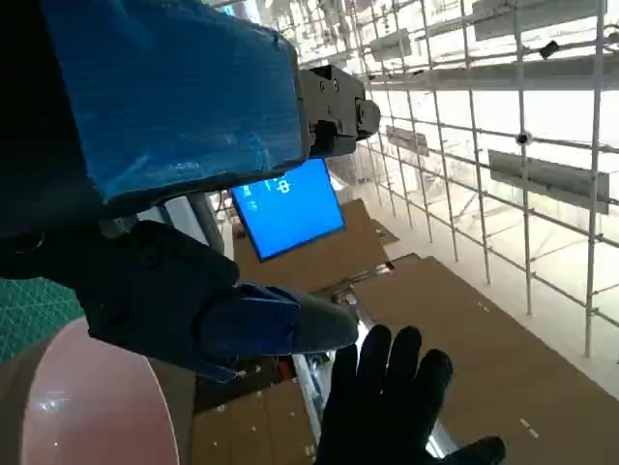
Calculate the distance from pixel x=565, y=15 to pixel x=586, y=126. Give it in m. 0.73 m
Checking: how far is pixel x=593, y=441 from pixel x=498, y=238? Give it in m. 2.13 m
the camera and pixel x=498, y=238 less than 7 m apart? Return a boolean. true
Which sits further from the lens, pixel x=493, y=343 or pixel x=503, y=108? pixel x=503, y=108
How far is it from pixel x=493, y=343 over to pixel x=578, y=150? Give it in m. 1.49 m
